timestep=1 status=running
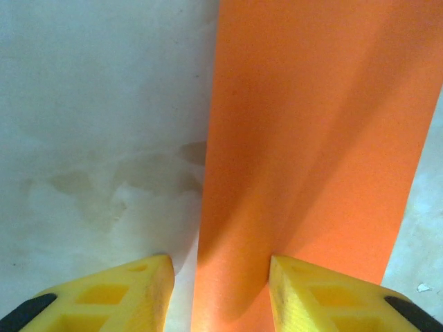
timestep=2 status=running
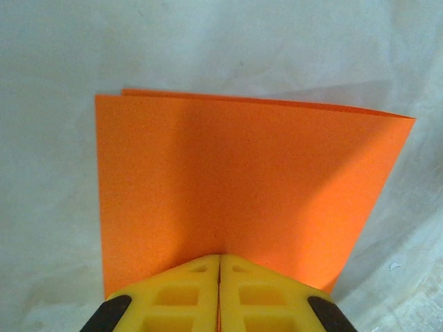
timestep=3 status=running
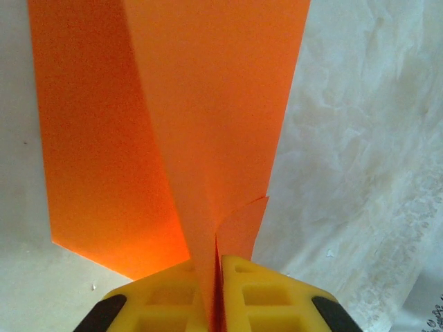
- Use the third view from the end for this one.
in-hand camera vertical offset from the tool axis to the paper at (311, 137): Up: 4.2 centimetres.
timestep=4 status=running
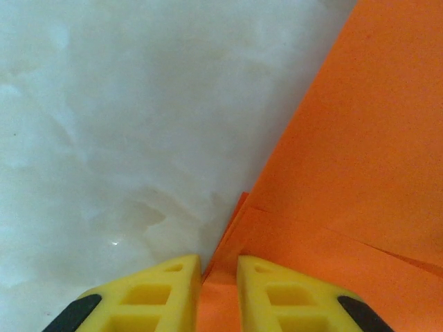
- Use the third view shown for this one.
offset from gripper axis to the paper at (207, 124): Left: 0.5 centimetres; up: 4.0 centimetres.
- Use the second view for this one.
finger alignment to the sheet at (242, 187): Right: 0.7 centimetres; up: 3.0 centimetres.
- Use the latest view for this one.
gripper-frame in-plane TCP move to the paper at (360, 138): Right: 4.2 centimetres; up: 4.4 centimetres.
